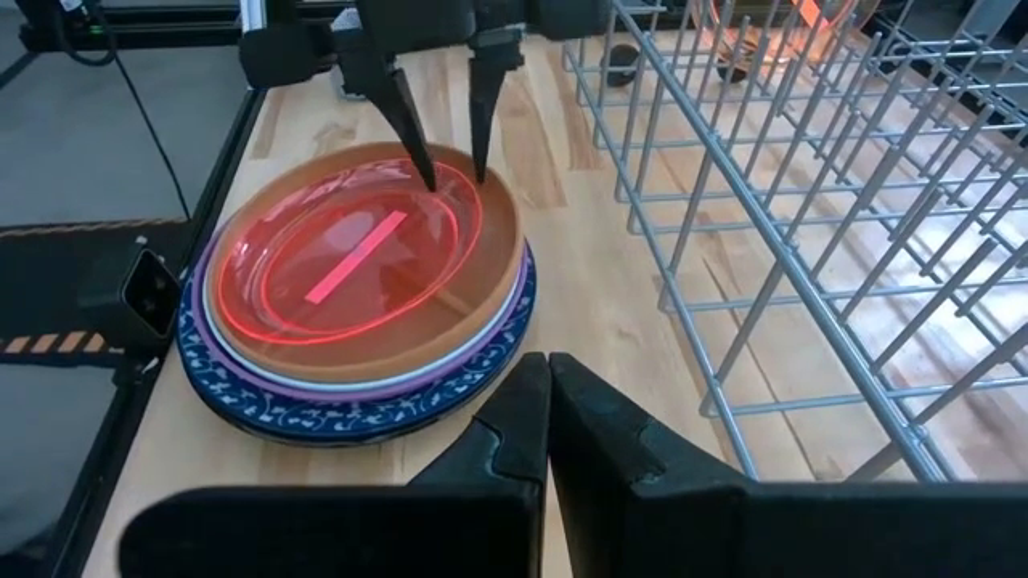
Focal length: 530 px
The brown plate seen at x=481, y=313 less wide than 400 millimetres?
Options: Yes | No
Yes

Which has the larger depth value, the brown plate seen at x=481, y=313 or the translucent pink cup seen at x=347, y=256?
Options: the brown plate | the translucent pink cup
the translucent pink cup

